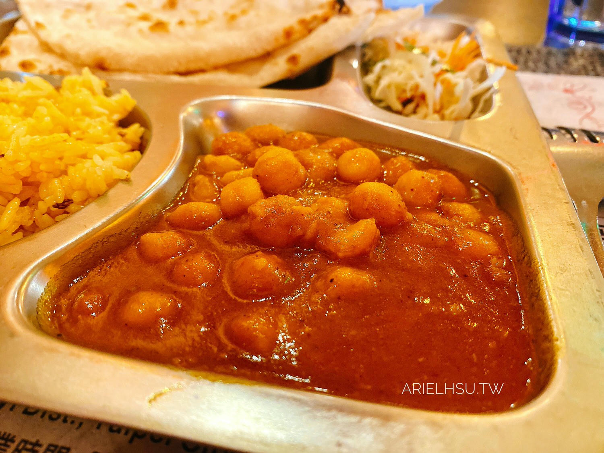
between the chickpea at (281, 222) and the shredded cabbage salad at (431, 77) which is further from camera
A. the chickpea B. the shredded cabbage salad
B

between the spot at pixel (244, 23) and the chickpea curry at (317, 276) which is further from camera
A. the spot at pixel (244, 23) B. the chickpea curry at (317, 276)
A

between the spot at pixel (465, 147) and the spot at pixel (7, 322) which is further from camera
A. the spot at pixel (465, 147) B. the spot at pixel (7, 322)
A

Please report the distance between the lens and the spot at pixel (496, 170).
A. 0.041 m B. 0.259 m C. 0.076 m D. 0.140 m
D

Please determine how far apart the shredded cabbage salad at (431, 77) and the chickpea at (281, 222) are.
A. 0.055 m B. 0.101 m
B

